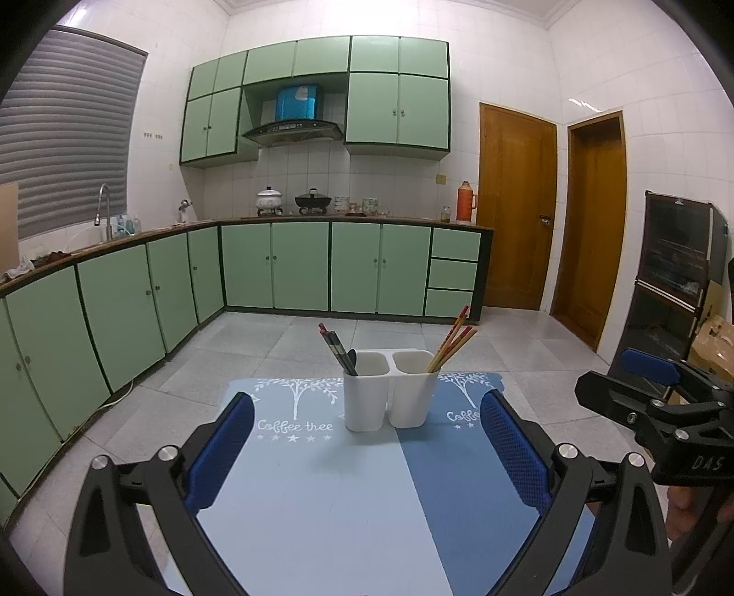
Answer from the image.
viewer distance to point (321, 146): 2.21 metres
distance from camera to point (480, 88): 1.88 metres
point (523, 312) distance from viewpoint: 2.51 metres
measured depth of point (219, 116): 1.72 metres
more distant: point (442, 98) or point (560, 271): point (560, 271)
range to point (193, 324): 1.74 metres
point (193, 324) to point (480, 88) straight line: 3.20 metres
